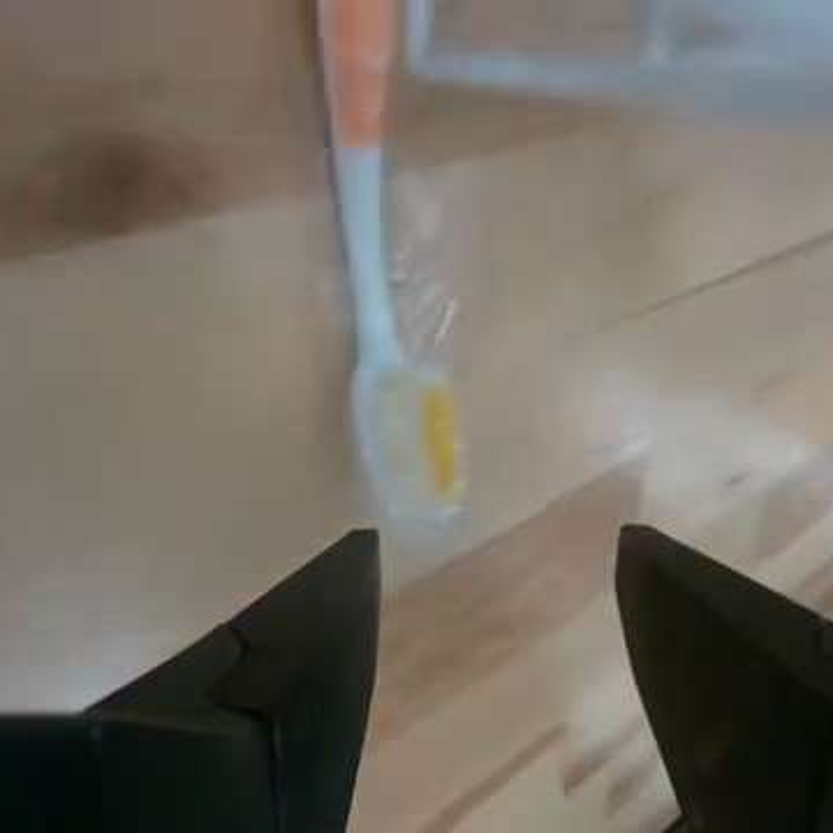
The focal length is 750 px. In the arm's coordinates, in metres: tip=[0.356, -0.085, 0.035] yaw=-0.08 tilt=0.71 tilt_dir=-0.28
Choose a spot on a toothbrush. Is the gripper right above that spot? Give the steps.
Toothbrush: pixel (406, 426)
Where the gripper would land: (348, 447)
Error right in the image ≈ 0.013 m
Error up in the image ≈ 0.000 m
Image right, in the arm's axes = (cos(yaw), sin(yaw)) = (cos(-0.08), sin(-0.08)) = (0.997, -0.080)
Image up, in the arm's axes = (-sin(yaw), cos(yaw)) = (0.080, 0.997)
Move = error right · image right + error up · image up = 0.013 · (0.997, -0.080) + 0.000 · (0.080, 0.997) = (0.013, -0.001) m
Target = tip + move = (0.356, -0.085) + (0.013, -0.001) = (0.369, -0.086) m
Length of the move = √(0.013² + (-0.001)²) = 0.013 m
Lined up (within 0.02 m)? 0.013 < 0.02, so yes
